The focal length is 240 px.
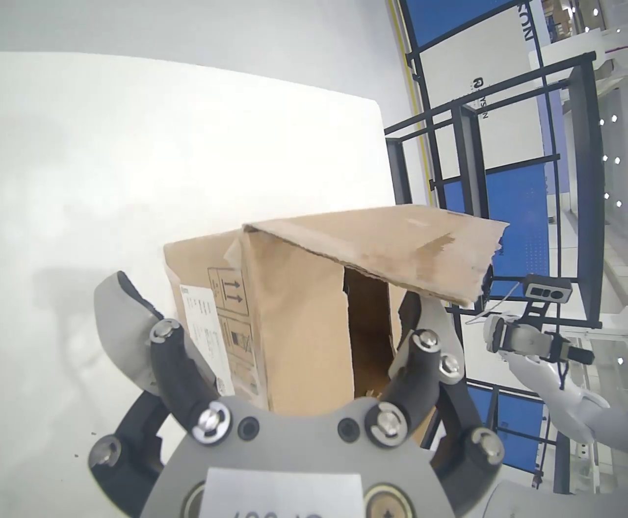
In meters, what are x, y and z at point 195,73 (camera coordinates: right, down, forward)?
(-0.128, -0.231, 0.274)

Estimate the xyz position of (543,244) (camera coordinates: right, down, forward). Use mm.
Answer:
(2466, -195, 2223)

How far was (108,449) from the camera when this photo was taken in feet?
0.211

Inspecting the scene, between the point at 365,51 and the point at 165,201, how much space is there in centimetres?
238.6

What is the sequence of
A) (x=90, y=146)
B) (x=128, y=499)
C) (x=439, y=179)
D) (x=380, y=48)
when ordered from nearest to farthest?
(x=128, y=499), (x=90, y=146), (x=380, y=48), (x=439, y=179)

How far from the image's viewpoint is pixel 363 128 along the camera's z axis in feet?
1.814

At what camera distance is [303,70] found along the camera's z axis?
4.321 ft

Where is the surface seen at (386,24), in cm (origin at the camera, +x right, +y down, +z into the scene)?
(83.3, -230.3, 210.6)

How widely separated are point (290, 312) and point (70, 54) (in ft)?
1.019

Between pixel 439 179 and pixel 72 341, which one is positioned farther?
pixel 439 179

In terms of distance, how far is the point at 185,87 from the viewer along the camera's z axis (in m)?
0.266

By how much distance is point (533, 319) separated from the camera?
0.405m

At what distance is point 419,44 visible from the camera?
92.23 inches

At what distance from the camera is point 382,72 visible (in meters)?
2.000

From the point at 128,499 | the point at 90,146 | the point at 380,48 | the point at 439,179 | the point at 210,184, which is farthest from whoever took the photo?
the point at 439,179

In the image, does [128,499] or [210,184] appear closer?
[128,499]

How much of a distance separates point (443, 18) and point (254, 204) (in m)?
3.324

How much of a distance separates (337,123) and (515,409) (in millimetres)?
3895

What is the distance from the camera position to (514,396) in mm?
2619

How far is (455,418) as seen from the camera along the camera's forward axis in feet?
0.234

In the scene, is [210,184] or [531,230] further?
[531,230]

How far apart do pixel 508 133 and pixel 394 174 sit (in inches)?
76.67

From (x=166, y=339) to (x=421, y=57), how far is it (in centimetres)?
349.4
